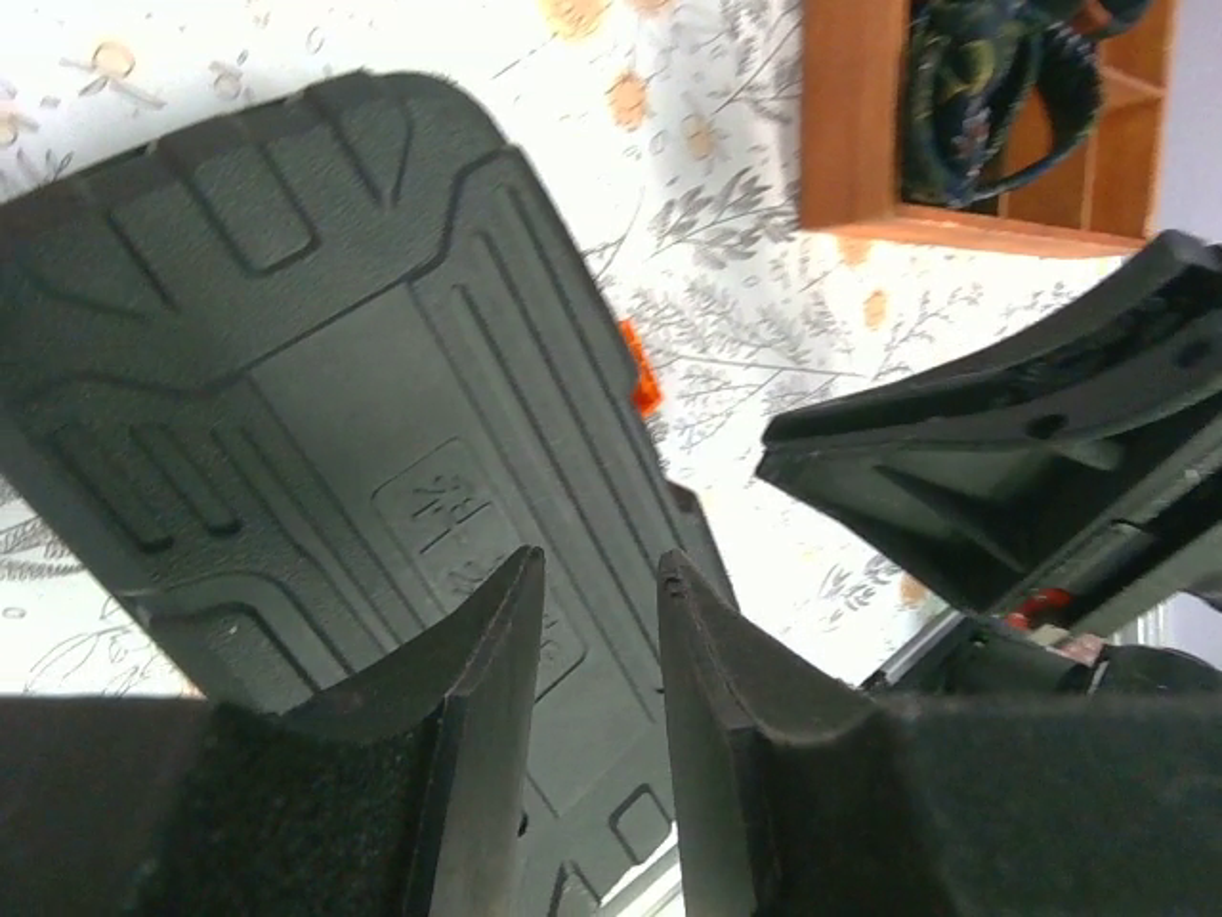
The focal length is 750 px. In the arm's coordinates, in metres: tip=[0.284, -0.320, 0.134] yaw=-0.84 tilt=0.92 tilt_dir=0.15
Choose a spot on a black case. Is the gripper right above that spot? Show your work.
Black case: at (316, 363)
Spot straight below the gripper: (475, 513)
Offset right in the image: about -0.038 m
Offset up in the image: about 0.040 m
Image right, in the arm's axes = (cos(yaw), sin(yaw)) = (cos(-0.84), sin(-0.84)) = (0.667, -0.745)
Image up, in the arm's axes = (-sin(yaw), cos(yaw)) = (0.745, 0.667)
Move = offset right * image right + offset up * image up = -0.038 * (0.667, -0.745) + 0.040 * (0.745, 0.667) = (0.004, 0.055) m
Goal = tip + move = (0.284, -0.320) + (0.004, 0.055) = (0.288, -0.265) m
Distance to move = sqrt(0.004^2 + 0.055^2) = 0.055 m
Lined up (within 0.02 m)? 0.055 >= 0.02, so no
